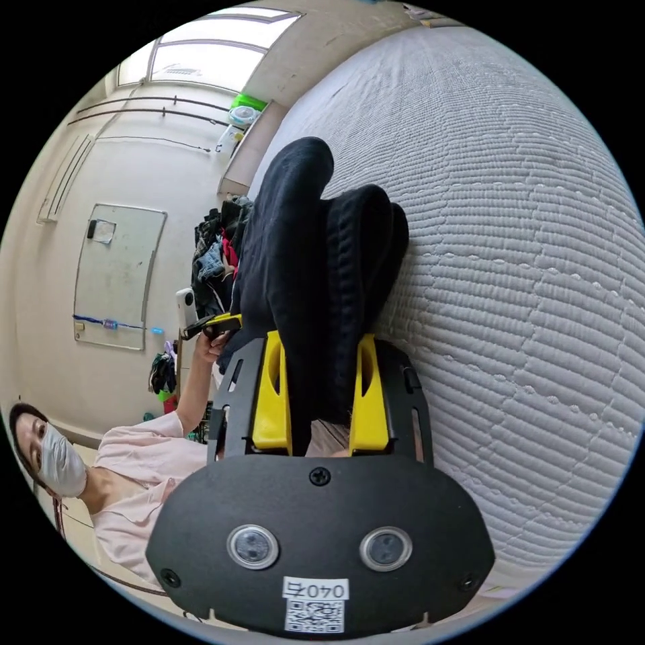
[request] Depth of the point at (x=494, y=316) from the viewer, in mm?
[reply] Approx. 93 mm
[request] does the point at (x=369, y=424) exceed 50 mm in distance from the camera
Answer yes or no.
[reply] Yes
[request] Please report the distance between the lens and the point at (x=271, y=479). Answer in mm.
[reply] Approx. 42 mm
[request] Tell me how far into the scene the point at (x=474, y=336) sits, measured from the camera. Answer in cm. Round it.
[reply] Approx. 10 cm
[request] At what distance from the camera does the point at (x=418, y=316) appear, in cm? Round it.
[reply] Approx. 14 cm
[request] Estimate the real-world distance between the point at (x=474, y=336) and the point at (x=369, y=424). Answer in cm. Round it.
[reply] Approx. 10 cm
